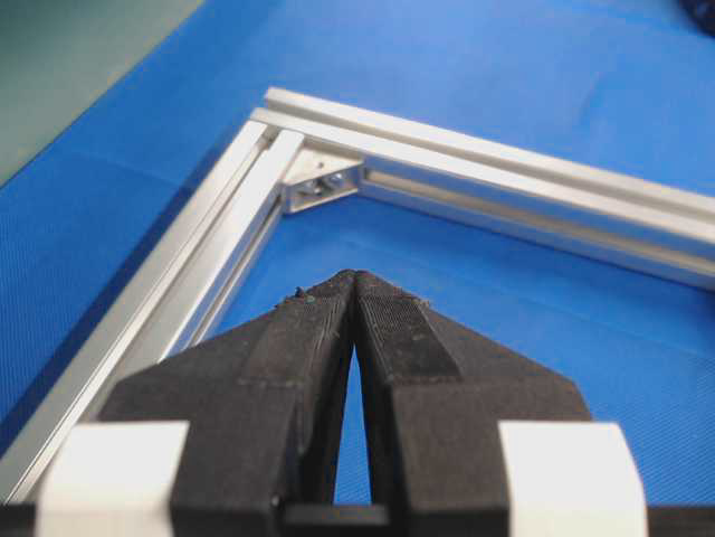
1. Can you tell if the spot at pixel (x=373, y=115) is closer to the camera than the spot at pixel (x=656, y=472)?
No.
2. For this photo, is the spot at pixel (x=146, y=124) or the spot at pixel (x=359, y=426) closer to the camera?
The spot at pixel (x=359, y=426), I think.
3. If I'm looking through this camera, how far away is the spot at pixel (x=634, y=214), in mm? Roughly is fine.
I'd estimate 300 mm.
4. The spot at pixel (x=80, y=191) is less than 100 mm from camera, true?
No.
5. Taking depth into account, what's the distance between the spot at pixel (x=634, y=214) and the spot at pixel (x=659, y=327), in mm? Roughly is fine.
Approximately 48 mm.
